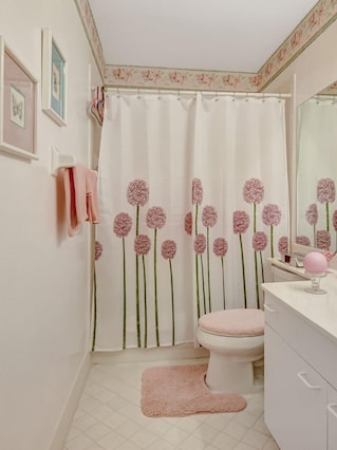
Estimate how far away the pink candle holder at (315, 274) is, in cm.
144.2
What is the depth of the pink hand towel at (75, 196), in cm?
142.6
